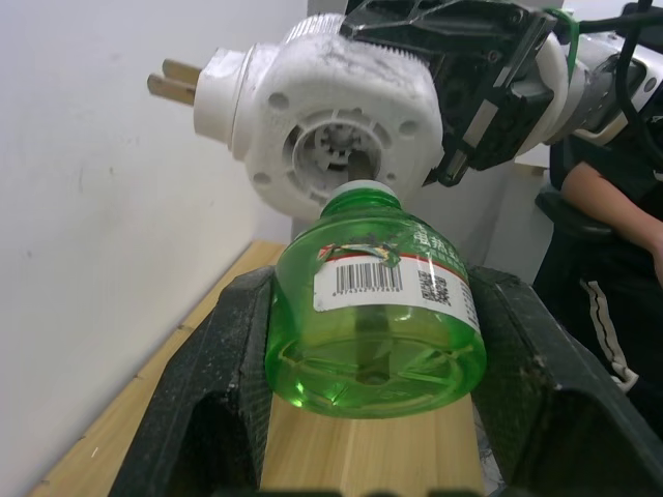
Going by actual dimensions, which is the bigger object here, the small white cap located at <220, 80> or the green translucent plastic liquid bottle? green translucent plastic liquid bottle
will need to grip the green translucent plastic liquid bottle, how wide is it
Give it in cm. 3.6
Width across the small white cap located at <220, 80>, please. Give it in cm. 1.1
